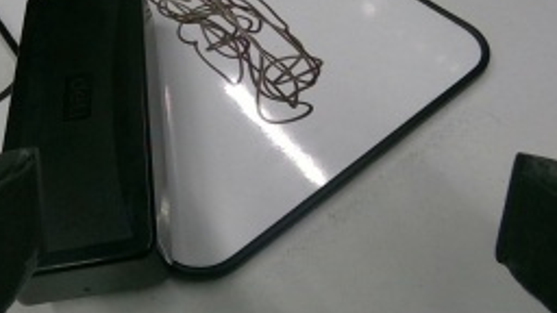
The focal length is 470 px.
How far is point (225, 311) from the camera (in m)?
0.148
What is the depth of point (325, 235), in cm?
15.9
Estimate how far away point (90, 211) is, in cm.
13.7
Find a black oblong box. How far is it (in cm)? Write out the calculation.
Pixel: (79, 101)
Opposite edges: (5, 146), (155, 136)
Size in the image = sqrt((155 - 5)^2 + (146 - 136)^2) = 150 px
Actual size ≈ 5.0 cm
Depth = focal length * actual size / size in the image = 470 * 5.0 / 150 = 15.7 cm
